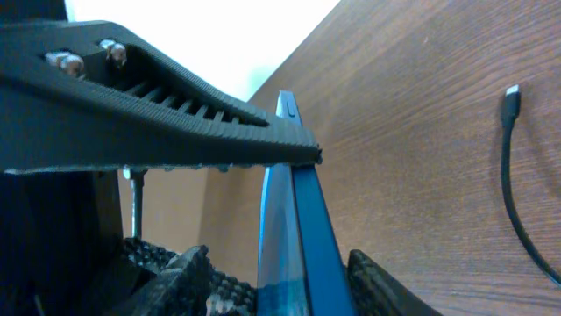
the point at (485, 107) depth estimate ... 0.216m
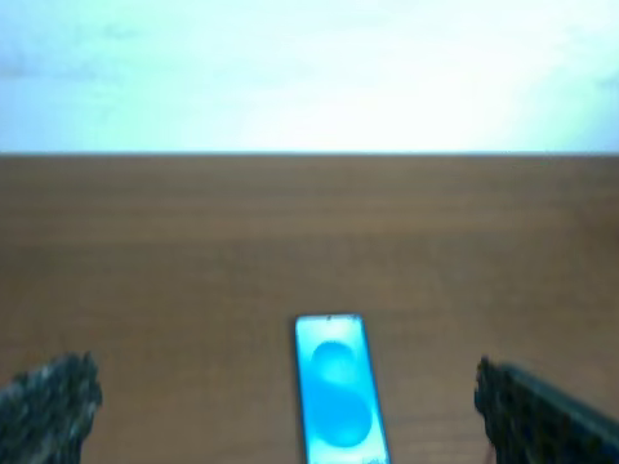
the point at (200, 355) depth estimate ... 0.422m
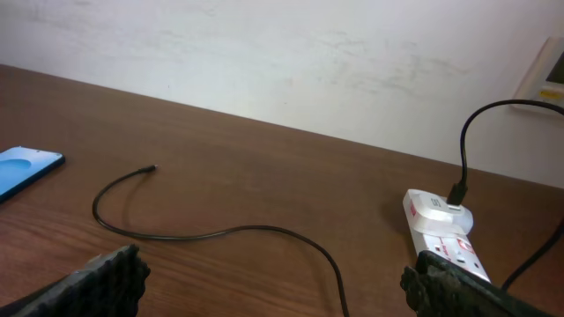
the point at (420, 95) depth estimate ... 0.557m
